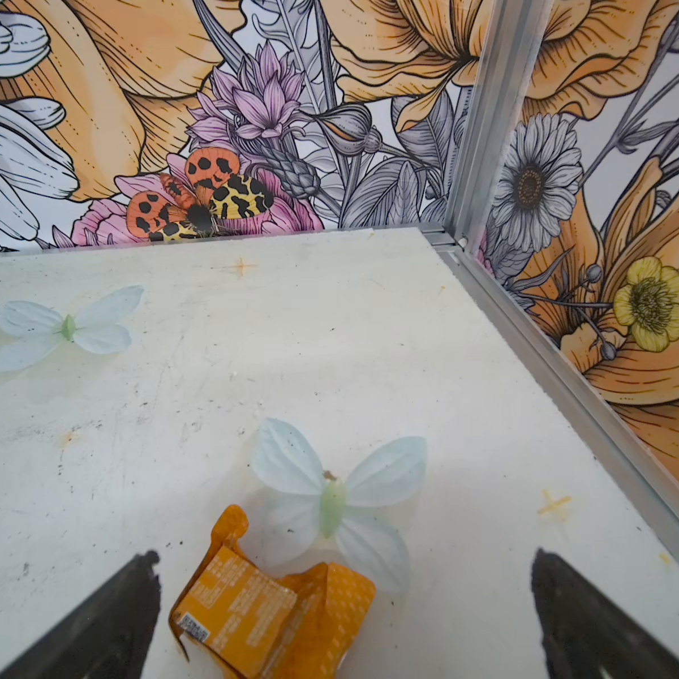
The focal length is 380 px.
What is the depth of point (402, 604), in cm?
17.6
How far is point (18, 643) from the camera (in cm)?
15.8
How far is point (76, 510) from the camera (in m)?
0.197
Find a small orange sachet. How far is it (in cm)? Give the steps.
Pixel: (273, 628)
Edge pixels: (194, 573), (347, 651)
Span in pixels = sqrt((347 - 194)^2 + (651 - 573)^2) = 172 px
True span: about 7.0 cm
Depth = focal length * true span / span in pixels = 380 * 7.0 / 172 = 15.5 cm
